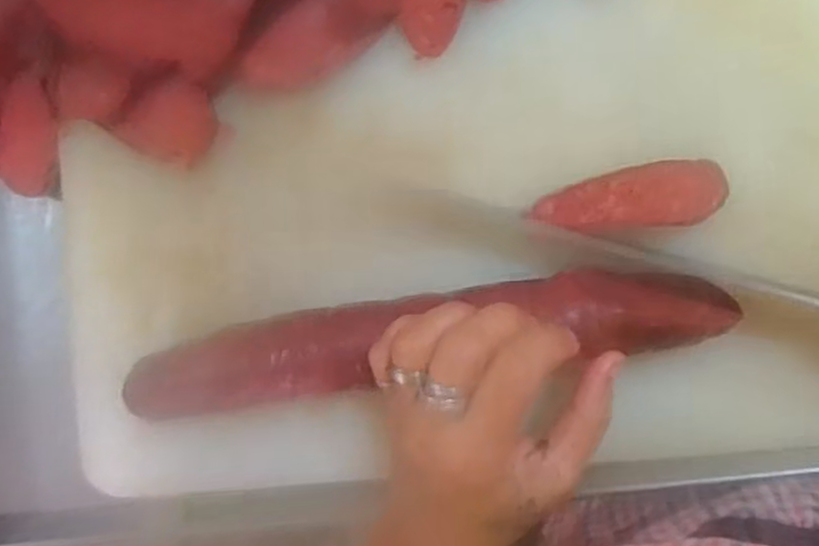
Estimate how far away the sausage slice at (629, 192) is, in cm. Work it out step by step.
Edges: (528, 214), (729, 187)
Real size ≈ 9.0 cm
Size in the image = √((729 − 528)² + (214 − 187)²) = 203 px
Focal length ≈ 740 px
Depth = focal length × real size ÷ size in the image = 740 × 9.0 ÷ 203 = 32.8 cm
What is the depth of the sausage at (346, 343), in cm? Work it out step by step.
Edges: (125, 379), (731, 296)
Real size ≈ 26.7 cm
Size in the image = √((731 − 125)² + (379 − 296)²) = 612 px
Depth = focal length × real size ÷ size in the image = 740 × 26.7 ÷ 612 = 32.3 cm
